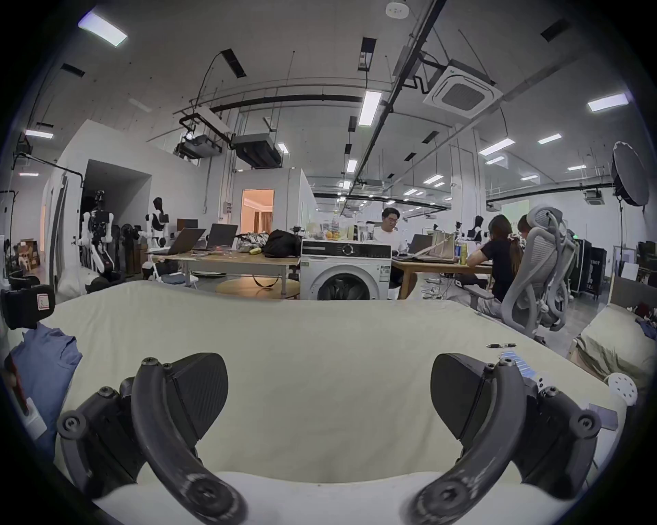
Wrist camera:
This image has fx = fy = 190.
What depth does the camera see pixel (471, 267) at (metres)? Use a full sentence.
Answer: In camera coordinates, pixel (471, 267) has a depth of 1.160 metres.
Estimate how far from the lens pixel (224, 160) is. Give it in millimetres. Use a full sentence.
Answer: Measured from the camera, pixel (224, 160) is 4972 millimetres away.
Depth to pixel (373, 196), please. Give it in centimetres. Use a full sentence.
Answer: The camera sees pixel (373, 196) at a depth of 833.5 centimetres.
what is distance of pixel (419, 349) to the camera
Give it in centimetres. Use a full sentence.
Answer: From where the picture was taken, pixel (419, 349) is about 47.6 centimetres away.
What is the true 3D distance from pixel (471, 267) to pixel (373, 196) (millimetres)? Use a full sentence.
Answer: The straight-line distance between pixel (471, 267) and pixel (373, 196) is 7856 millimetres.
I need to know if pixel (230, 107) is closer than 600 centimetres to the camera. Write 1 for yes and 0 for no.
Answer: 1
